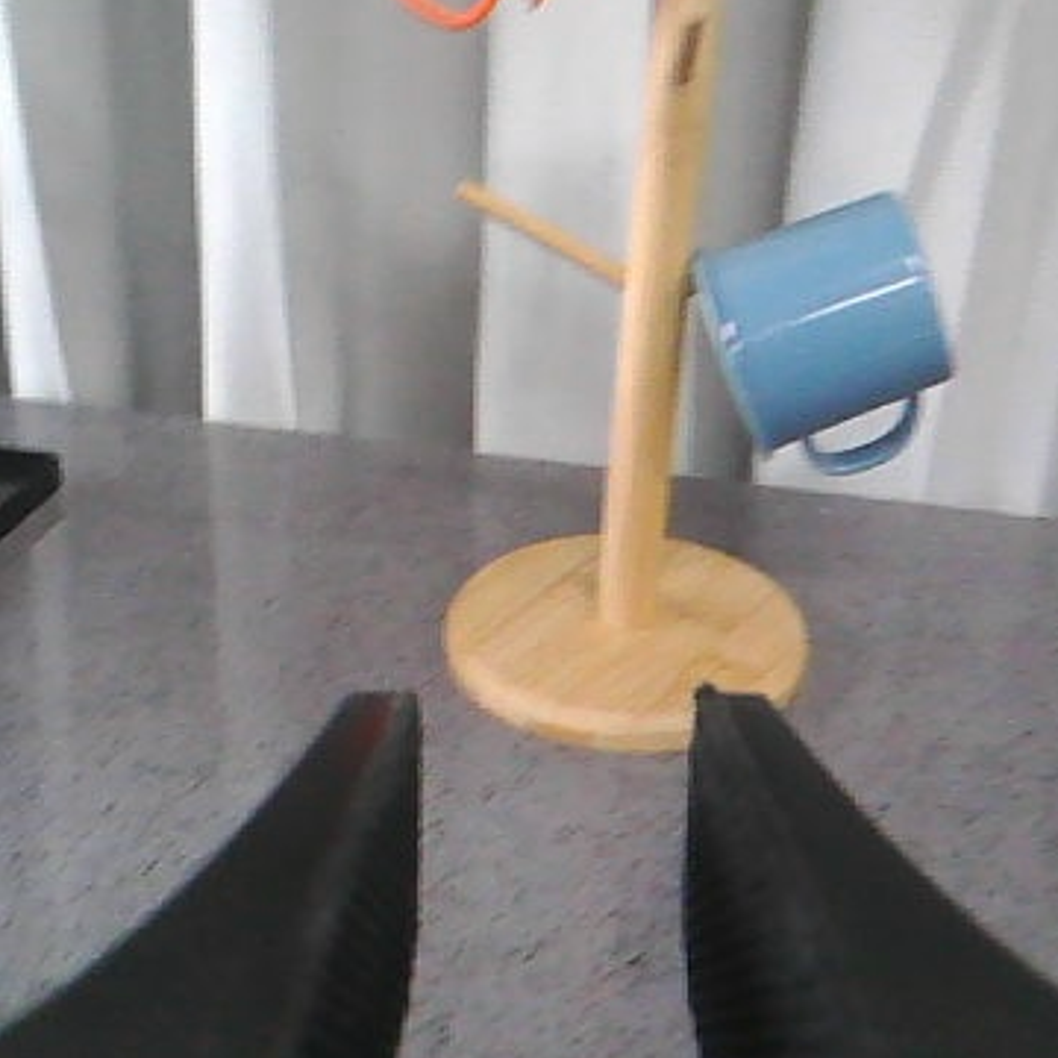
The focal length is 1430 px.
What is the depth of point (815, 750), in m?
0.471
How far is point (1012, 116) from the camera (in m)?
0.560
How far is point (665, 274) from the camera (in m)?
0.461
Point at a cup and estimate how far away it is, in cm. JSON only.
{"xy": [818, 312], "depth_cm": 44.0}
